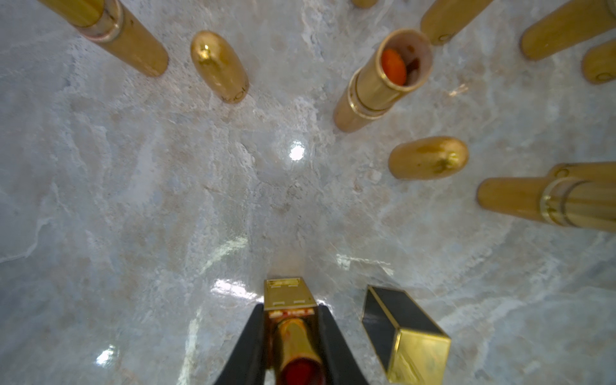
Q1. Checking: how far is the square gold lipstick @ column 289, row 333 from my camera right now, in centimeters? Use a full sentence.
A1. The camera sees the square gold lipstick @ column 289, row 333 at a depth of 7.1 centimeters.

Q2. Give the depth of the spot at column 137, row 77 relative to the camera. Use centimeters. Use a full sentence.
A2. From the viewpoint of this photo, the spot at column 137, row 77 is 11.9 centimeters away.

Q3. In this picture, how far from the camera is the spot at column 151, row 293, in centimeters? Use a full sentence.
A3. The estimated depth of the spot at column 151, row 293 from the camera is 12.7 centimeters.

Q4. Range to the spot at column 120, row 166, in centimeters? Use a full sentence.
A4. By my estimate, the spot at column 120, row 166 is 12.2 centimeters from the camera.

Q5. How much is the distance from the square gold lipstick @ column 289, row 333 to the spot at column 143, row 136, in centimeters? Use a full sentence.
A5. Measured in 3D, the distance from the square gold lipstick @ column 289, row 333 to the spot at column 143, row 136 is 12.2 centimeters.

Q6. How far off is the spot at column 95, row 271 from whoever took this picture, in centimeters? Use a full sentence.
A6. Along the camera's viewing axis, the spot at column 95, row 271 is 12.6 centimeters out.

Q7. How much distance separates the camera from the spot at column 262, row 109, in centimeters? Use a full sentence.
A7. From the lens, the spot at column 262, row 109 is about 12.1 centimeters away.

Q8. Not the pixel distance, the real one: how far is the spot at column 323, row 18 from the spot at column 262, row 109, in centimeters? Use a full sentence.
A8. The actual distance between the spot at column 323, row 18 and the spot at column 262, row 109 is close to 5.7 centimeters.

